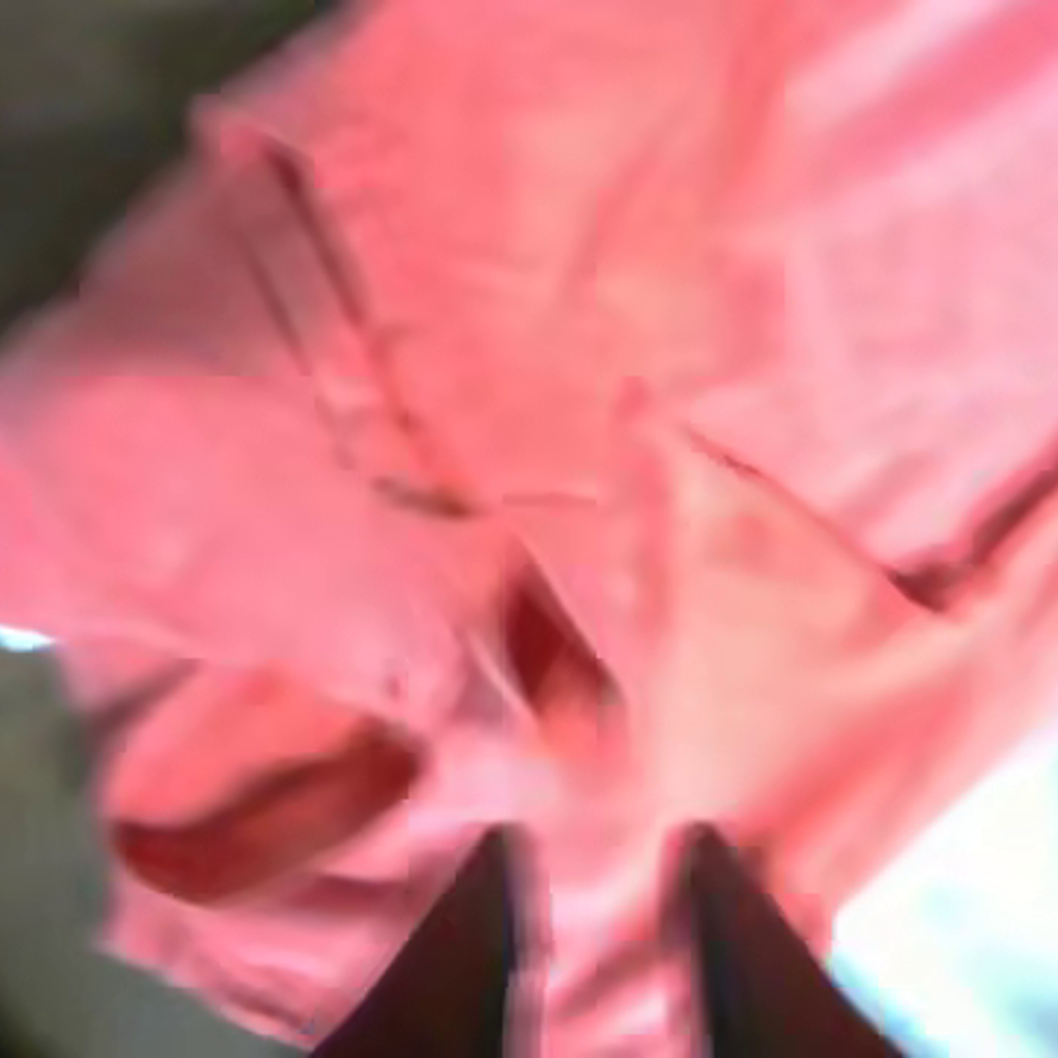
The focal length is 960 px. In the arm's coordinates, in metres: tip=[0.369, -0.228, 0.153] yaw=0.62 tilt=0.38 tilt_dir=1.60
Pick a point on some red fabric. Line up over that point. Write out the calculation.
Red fabric: at (697, 383)
Where the gripper would land: (472, 583)
Offset right in the picture ~ 0.061 m
Offset up in the picture ~ 0.049 m
Picture right, in the arm's axes = (cos(yaw), sin(yaw)) = (cos(0.62), sin(0.62)) = (0.814, 0.581)
Picture up, in the arm's axes = (-sin(yaw), cos(yaw)) = (-0.581, 0.814)
Move = offset right * picture right + offset up * picture up = 0.061 * (0.814, 0.581) + 0.049 * (-0.581, 0.814) = (0.021, 0.075) m
Goal = tip + move = (0.369, -0.228) + (0.021, 0.075) = (0.390, -0.153) m
Distance to move = sqrt(0.021**2 + 0.075**2) = 0.078 m
Lined up to begin with (within 0.02 m)? 0.078 >= 0.02, so no
